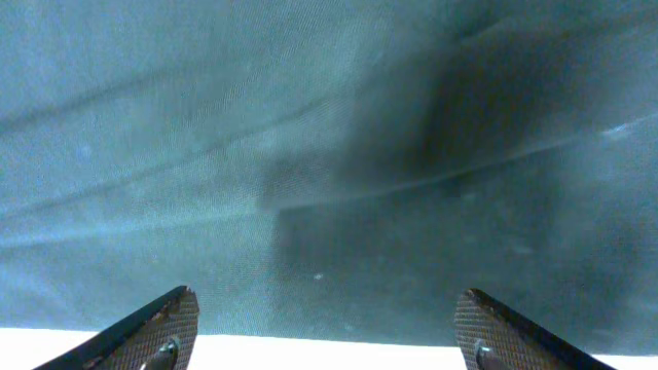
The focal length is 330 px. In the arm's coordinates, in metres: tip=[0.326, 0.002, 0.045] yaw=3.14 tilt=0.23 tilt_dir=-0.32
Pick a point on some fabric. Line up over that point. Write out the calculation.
Fabric: at (334, 159)
Where the gripper would land: (353, 221)
Gap right in the picture ≈ -0.008 m
Gap up in the picture ≈ 0.027 m
Picture right, in the arm's axes = (cos(yaw), sin(yaw)) = (cos(3.14), sin(3.14)) = (-1.000, 0.002)
Picture up, in the arm's axes = (-sin(yaw), cos(yaw)) = (-0.002, -1.000)
Move = gap right × picture right + gap up × picture up = -0.008 × (-1.000, 0.002) + 0.027 × (-0.002, -1.000) = (0.008, -0.027) m
Goal = tip + move = (0.326, 0.002) + (0.008, -0.027) = (0.334, -0.025) m
Distance to move = √(0.008² + (-0.027)²) = 0.028 m
Lined up already (within 0.02 m)? 0.028 ≥ 0.02, so no
